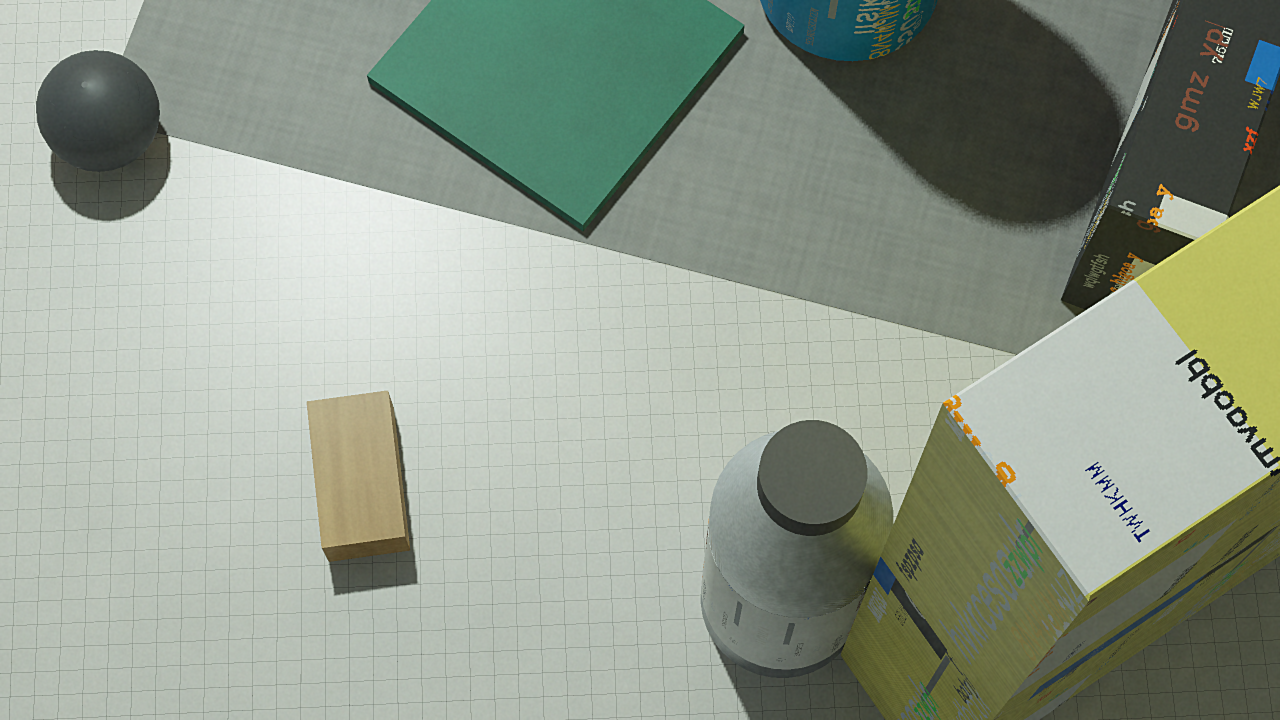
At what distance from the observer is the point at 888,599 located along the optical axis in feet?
2.211

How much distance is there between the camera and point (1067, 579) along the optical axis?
0.511m

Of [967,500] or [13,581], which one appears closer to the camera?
[967,500]

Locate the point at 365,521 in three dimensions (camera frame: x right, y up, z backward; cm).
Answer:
(-9.2, -5.4, -77.8)

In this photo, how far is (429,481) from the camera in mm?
803

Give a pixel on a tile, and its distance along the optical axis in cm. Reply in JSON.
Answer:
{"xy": [556, 85], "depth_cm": 84.4}

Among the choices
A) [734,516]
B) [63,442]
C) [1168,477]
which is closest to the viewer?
[1168,477]

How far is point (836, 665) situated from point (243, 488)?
212mm

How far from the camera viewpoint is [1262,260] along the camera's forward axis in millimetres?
531

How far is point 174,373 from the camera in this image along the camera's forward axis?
2.675 feet

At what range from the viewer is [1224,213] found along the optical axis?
0.741 meters

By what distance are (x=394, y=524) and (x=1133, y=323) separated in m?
0.324

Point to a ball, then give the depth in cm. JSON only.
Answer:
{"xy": [97, 110], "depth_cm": 80.3}

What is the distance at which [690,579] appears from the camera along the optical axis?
2.597 ft

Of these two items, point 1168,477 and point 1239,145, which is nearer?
point 1168,477

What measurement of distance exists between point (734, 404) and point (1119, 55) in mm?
196

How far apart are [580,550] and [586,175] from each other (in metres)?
0.136

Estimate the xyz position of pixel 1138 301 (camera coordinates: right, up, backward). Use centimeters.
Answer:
(11.3, 1.3, -52.8)

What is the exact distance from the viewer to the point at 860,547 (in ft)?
2.197
